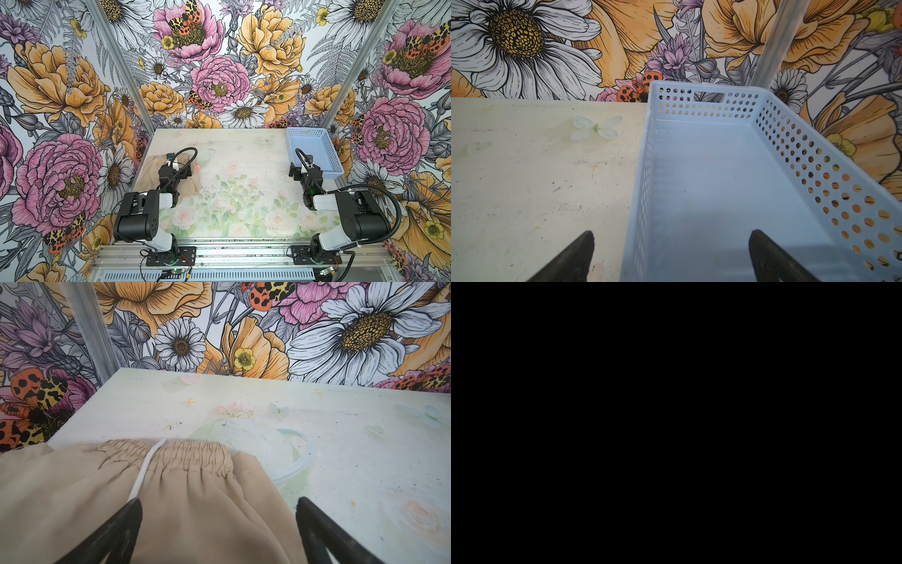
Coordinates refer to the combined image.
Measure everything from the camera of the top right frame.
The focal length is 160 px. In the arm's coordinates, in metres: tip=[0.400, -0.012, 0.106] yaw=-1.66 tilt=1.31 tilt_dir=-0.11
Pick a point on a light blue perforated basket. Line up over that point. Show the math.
Light blue perforated basket: at (707, 102)
Going straight down, the gripper lands at: (663, 281)
Offset right in the image: about 0.086 m
Offset up in the image: about 0.288 m
Image right, in the arm's axes = (cos(yaw), sin(yaw)) = (cos(-1.66), sin(-1.66)) = (-0.089, -0.996)
Image up, in the arm's axes = (-sin(yaw), cos(yaw)) = (0.996, -0.089)
Move = offset right * image right + offset up * image up = 0.086 * (-0.089, -0.996) + 0.288 * (0.996, -0.089) = (0.279, -0.111) m
Goal = tip + move = (0.400, -0.012) + (0.279, -0.111) = (0.679, -0.123) m
Length of the move = sqrt(0.279^2 + (-0.111)^2) = 0.300 m
Lined up before the move (within 0.02 m)? 0.300 >= 0.02, so no
